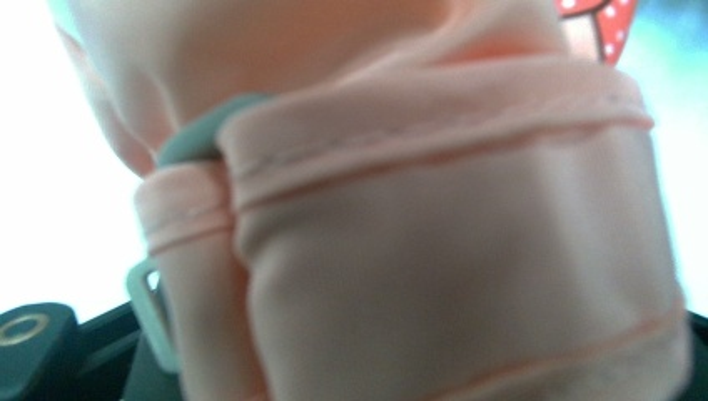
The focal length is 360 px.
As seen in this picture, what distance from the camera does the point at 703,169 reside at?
163 millimetres

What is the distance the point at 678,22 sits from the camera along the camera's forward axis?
0.590 feet

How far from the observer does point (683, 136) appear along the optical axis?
16.5 cm

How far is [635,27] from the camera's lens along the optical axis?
17.6 cm

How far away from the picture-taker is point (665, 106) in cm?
16.8

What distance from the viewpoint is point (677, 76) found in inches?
6.80

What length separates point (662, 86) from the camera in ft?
0.559

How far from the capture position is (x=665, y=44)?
0.579 ft

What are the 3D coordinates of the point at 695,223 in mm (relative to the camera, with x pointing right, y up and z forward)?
(147, -10, 156)

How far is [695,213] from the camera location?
15.7cm
